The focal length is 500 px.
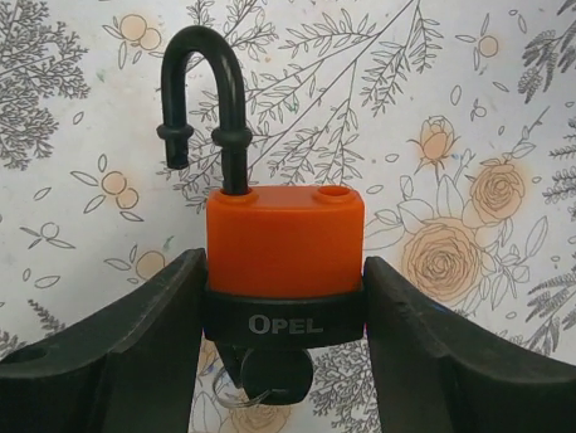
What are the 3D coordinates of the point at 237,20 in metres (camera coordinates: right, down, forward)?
(-0.020, -0.078, 0.194)

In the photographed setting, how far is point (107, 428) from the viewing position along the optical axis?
6.6cm

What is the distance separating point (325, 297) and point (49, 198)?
0.124 metres

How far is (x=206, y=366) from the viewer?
0.705 feet

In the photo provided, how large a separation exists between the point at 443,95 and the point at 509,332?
118mm

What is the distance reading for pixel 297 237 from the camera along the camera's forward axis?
0.415ft

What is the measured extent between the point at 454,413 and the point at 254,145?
154mm

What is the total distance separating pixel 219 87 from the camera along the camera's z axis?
0.409 feet

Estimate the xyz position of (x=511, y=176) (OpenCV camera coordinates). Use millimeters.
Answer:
(102, -18, 225)

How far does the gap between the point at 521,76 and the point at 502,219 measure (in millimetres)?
65

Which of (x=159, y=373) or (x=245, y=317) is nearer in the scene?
(x=159, y=373)

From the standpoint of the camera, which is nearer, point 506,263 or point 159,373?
point 159,373

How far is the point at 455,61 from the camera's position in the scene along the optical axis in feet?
0.695

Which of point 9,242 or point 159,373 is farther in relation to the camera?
point 9,242

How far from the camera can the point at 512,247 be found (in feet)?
0.756

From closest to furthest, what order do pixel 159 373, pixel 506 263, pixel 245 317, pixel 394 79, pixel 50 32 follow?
1. pixel 159 373
2. pixel 245 317
3. pixel 50 32
4. pixel 394 79
5. pixel 506 263

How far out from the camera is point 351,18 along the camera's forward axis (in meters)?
0.202

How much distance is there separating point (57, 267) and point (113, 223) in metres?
0.029

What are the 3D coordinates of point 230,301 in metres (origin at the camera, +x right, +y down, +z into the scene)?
(-0.015, 0.022, 0.131)

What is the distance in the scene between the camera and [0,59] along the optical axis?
18.3cm

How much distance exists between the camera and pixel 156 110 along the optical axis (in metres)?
0.195

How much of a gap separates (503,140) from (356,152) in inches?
2.73

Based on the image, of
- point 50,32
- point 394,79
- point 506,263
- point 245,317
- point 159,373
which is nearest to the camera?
point 159,373
